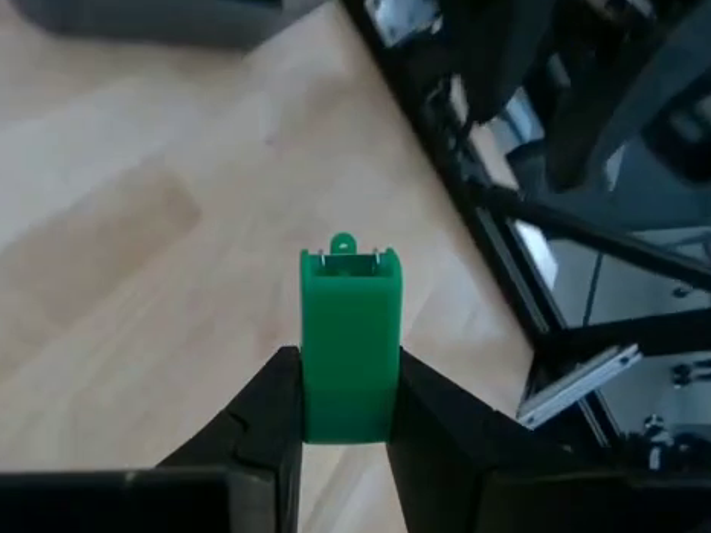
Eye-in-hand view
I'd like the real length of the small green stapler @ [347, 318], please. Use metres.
Best guess, 0.039 m.
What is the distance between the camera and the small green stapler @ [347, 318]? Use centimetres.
Depth: 8.6 cm.
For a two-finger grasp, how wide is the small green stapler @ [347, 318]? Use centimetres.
Close to 1.8 cm.
